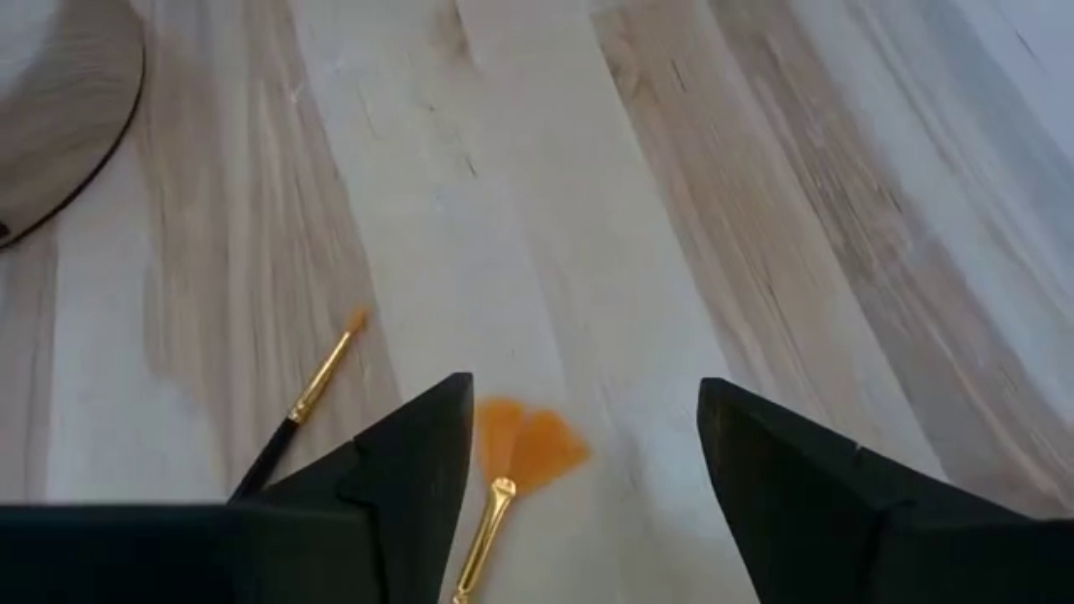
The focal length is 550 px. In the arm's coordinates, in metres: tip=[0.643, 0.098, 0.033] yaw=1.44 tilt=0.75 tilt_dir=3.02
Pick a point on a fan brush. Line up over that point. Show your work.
Fan brush: pixel (524, 452)
Spot straight below the gripper: (579, 428)
Offset right in the image ≈ -0.014 m
Offset up in the image ≈ -0.006 m
Image right, in the arm's axes = (cos(yaw), sin(yaw)) = (cos(1.44), sin(1.44)) = (0.130, 0.991)
Image up, in the arm's axes = (-sin(yaw), cos(yaw)) = (-0.991, 0.130)
Move = offset right × image right + offset up × image up = -0.014 × (0.130, 0.991) + (-0.006) × (-0.991, 0.130) = (0.004, -0.015) m
New position = tip + move = (0.643, 0.098) + (0.004, -0.015) = (0.647, 0.083) m
Length of the move = √(0.004² + (-0.015)²) = 0.016 m
Already lined up (within 0.02 m)? 0.016 < 0.02, so yes
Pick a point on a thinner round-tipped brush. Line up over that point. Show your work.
Thinner round-tipped brush: pixel (311, 403)
Spot straight below the gripper: (579, 428)
Offset right in the image ≈ -0.070 m
Offset up in the image ≈ 0.006 m
Image right, in the arm's axes = (cos(yaw), sin(yaw)) = (cos(1.44), sin(1.44)) = (0.130, 0.991)
Image up, in the arm's axes = (-sin(yaw), cos(yaw)) = (-0.991, 0.130)
Move = offset right × image right + offset up × image up = -0.070 × (0.130, 0.991) + 0.006 × (-0.991, 0.130) = (-0.015, -0.069) m
New position = tip + move = (0.643, 0.098) + (-0.015, -0.069) = (0.628, 0.029) m
Length of the move = √((-0.015)² + (-0.069)²) = 0.071 m
Already lined up (within 0.02 m)? 0.071 ≥ 0.02, so no
